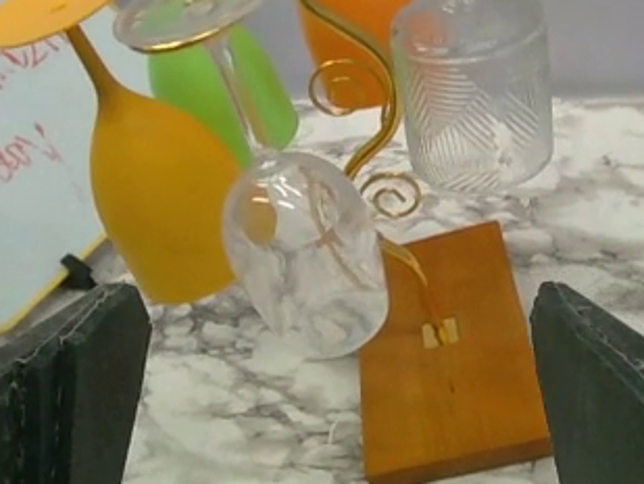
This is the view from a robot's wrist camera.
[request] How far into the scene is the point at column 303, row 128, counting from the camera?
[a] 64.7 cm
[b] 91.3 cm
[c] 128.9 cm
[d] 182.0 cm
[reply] [b]
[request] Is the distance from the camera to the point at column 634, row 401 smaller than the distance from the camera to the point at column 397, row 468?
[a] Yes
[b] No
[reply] [a]
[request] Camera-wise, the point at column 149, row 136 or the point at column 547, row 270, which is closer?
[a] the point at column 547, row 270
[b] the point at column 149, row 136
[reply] [b]
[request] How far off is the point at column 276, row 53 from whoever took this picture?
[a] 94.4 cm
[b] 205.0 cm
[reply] [a]
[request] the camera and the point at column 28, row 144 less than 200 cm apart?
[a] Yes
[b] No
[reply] [a]
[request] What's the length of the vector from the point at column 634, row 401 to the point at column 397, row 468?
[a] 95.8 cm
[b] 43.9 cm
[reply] [b]
